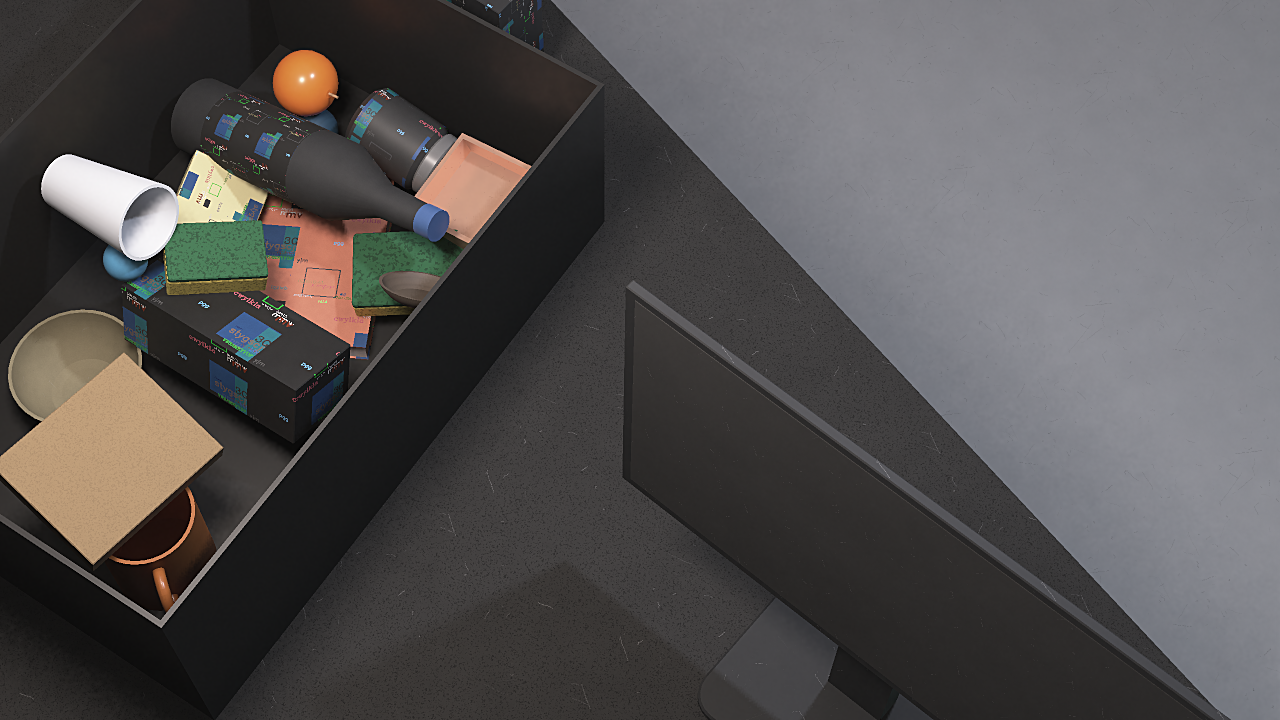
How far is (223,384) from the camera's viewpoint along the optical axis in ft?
5.476

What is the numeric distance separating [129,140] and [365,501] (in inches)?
16.96

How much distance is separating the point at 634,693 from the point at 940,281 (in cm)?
140.3

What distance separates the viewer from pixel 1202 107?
3050 millimetres

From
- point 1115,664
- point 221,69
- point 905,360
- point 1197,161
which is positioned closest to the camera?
point 1115,664

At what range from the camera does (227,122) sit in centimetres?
176.3

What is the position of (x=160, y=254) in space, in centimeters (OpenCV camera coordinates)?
(-46.0, -10.1, 182.2)

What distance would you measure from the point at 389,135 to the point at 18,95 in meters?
0.413

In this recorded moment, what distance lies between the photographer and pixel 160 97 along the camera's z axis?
180.1 centimetres

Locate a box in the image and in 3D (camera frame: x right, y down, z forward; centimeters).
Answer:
(240, 350), at (-34.4, -0.8, 163.7)

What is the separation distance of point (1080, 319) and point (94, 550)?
1737mm

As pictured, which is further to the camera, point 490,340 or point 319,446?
point 490,340

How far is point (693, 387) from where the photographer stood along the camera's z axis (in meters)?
1.354

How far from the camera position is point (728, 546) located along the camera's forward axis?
152.7 centimetres

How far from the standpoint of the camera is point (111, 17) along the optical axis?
1963 mm

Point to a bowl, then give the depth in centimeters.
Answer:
(64, 358), 175.5 centimeters

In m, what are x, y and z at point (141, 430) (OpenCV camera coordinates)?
(-0.414, 0.059, 1.577)

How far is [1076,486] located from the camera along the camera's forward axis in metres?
2.723

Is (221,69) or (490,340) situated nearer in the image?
(490,340)
